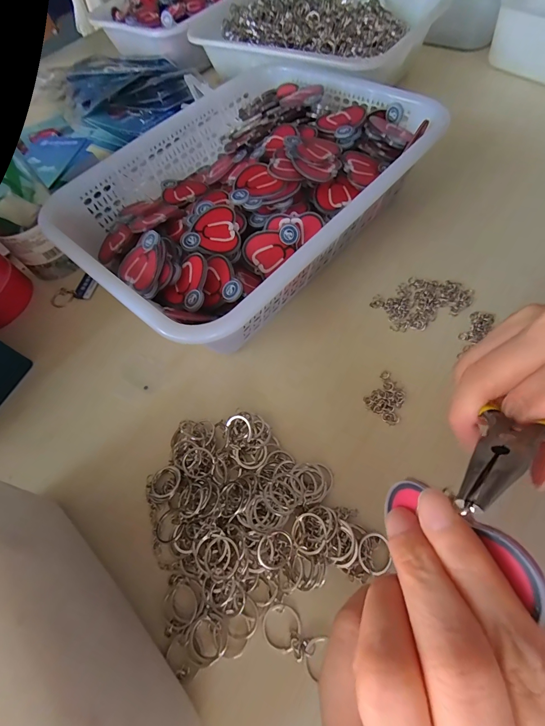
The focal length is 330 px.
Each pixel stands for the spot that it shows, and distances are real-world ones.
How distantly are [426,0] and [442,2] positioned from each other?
0.023 m

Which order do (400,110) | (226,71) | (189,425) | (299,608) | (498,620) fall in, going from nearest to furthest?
(498,620), (299,608), (189,425), (400,110), (226,71)

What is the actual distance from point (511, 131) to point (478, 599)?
25.32 inches

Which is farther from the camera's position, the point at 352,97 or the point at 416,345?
the point at 352,97

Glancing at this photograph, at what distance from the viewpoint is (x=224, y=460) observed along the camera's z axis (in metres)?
0.260

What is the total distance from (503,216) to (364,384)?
1.826ft

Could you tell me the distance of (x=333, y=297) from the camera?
33.0 centimetres

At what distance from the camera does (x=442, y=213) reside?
64.1cm

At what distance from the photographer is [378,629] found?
0.092 meters

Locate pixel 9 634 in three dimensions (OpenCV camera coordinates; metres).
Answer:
(-0.092, 0.095, 0.115)

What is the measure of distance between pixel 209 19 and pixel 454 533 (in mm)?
743

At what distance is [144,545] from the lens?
24.1 centimetres

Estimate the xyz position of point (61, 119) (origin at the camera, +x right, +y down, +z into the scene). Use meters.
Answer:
(-0.370, -0.426, 0.579)

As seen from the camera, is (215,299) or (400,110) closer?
(215,299)

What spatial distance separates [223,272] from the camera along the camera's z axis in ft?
0.925

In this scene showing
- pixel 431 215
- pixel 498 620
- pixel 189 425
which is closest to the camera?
pixel 498 620

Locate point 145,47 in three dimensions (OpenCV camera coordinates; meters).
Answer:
(-0.211, -0.523, 0.548)

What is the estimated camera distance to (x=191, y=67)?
54.3 cm

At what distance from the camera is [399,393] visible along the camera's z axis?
27.2 cm

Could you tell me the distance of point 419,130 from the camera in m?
0.323

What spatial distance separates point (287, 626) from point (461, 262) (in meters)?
0.744

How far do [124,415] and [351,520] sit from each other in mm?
207
